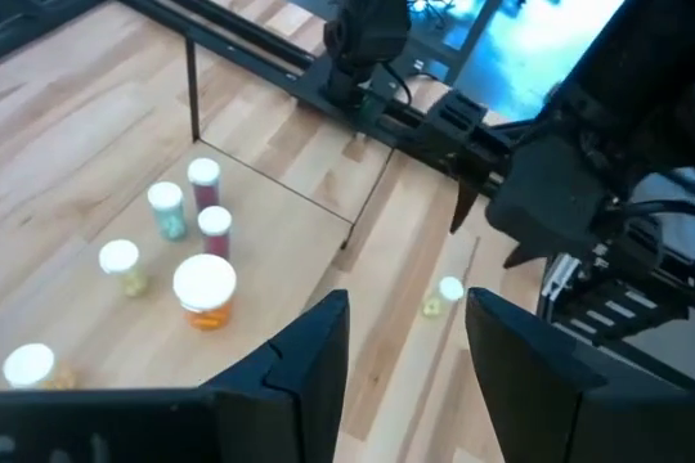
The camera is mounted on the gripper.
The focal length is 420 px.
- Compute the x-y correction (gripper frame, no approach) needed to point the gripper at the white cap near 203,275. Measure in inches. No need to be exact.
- Aligning the claw with the white cap near 203,275 in the end effector's frame takes 5 in to the left and 3 in down.
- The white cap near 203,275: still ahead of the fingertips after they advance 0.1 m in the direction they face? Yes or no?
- Yes.
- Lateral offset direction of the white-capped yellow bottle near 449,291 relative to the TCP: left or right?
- Going by the photo, right.
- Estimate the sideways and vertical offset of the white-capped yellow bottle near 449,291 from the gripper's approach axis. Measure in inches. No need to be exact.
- The alignment correction needed for the white-capped yellow bottle near 449,291 in the gripper frame is 3 in to the right and 6 in down.
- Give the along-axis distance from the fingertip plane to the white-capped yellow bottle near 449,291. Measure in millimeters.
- Approximately 291 mm.
